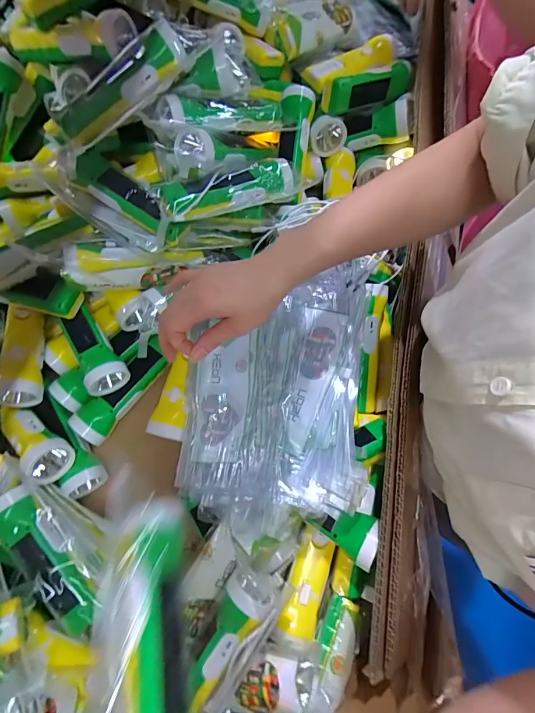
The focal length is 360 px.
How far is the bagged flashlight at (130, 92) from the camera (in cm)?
41.1
